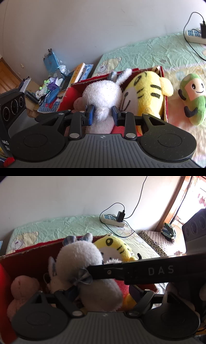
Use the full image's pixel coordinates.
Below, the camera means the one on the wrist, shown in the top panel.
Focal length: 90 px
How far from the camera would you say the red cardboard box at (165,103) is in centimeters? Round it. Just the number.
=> 12
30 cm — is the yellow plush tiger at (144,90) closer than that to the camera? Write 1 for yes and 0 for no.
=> 1
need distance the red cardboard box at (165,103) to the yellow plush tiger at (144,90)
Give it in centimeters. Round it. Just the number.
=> 4
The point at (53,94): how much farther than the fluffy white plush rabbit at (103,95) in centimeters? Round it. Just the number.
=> 55
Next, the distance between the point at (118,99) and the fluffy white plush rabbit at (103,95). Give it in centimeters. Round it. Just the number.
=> 3
